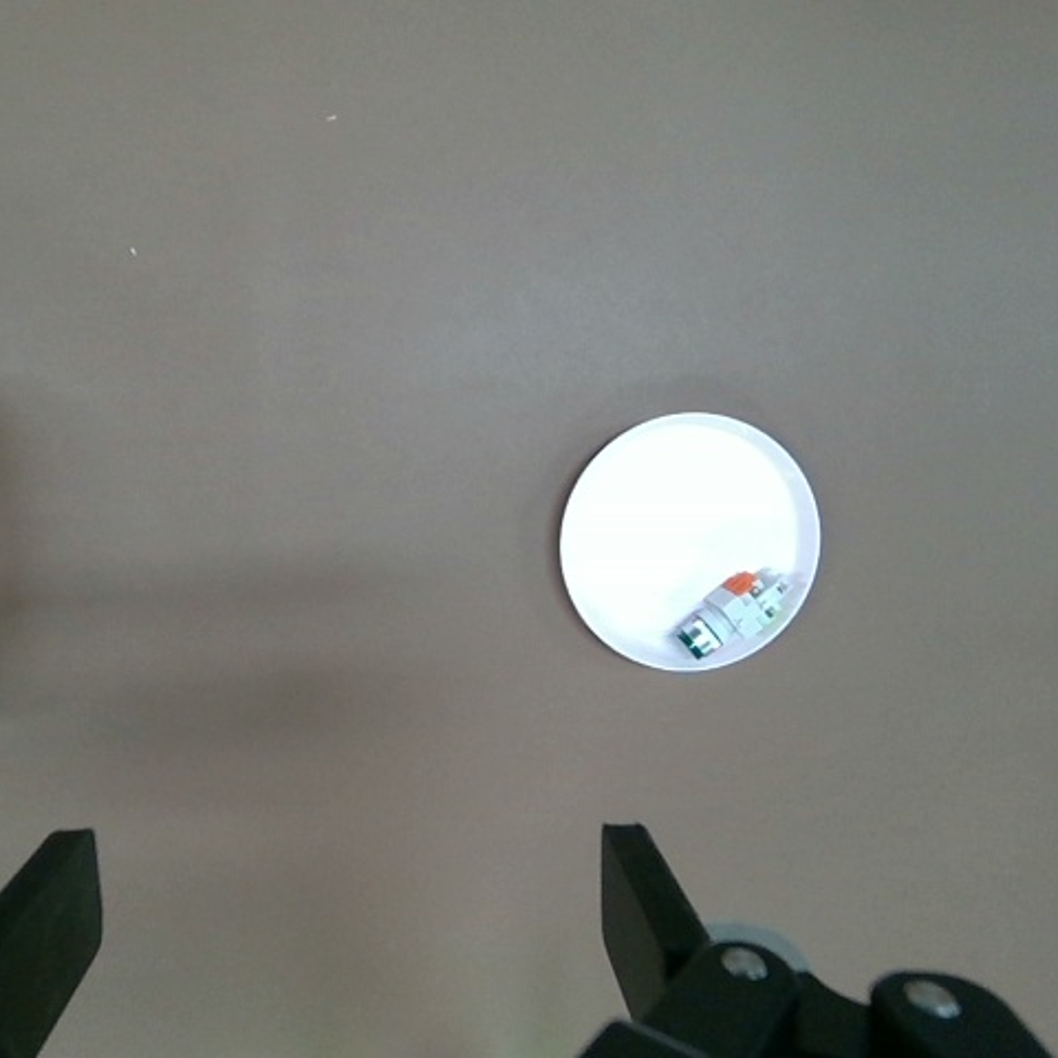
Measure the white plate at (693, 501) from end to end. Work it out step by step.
Physical size ≈ 18.4 cm
Endpoints: (689, 413), (689, 671)
Size in the image = 671 − 413 = 258 px
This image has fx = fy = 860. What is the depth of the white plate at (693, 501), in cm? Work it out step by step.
Depth = focal length × physical size / size in the image = 860 × 18.4 / 258 = 61.3 cm
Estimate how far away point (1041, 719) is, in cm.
63.1
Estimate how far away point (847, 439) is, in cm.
61.0
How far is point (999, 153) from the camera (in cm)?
58.7
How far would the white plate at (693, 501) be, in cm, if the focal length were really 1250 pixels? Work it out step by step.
Depth = focal length × physical size / size in the image = 1250 × 18.4 / 258 = 89.1 cm
